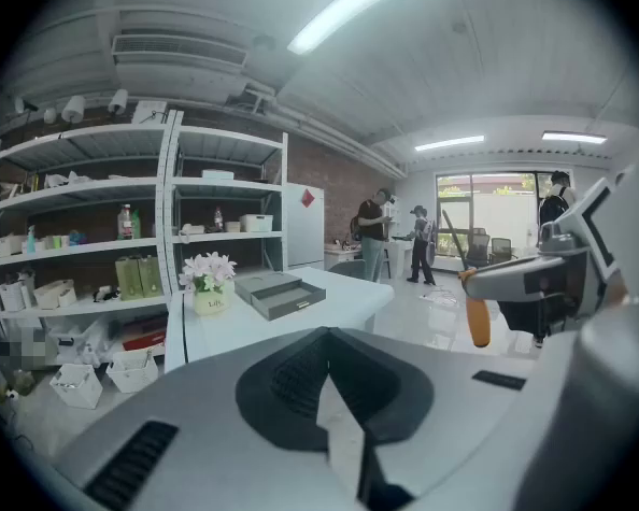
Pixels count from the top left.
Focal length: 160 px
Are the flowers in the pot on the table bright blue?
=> No, the flowers are pale pink.
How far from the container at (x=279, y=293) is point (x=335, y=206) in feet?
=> The distance is about 7.9 feet.
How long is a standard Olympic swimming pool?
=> 50 metres
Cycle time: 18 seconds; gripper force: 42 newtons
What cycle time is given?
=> 18 seconds
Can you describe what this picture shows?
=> A wide-angle view from a robot's gripper shows a room with metal shelves of containers, a white table with a pot of flowers and a grey tray, and people standing in the background near a window.
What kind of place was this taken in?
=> An indoor workroom or lab
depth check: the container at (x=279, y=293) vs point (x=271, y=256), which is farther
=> I'd go with point (x=271, y=256).
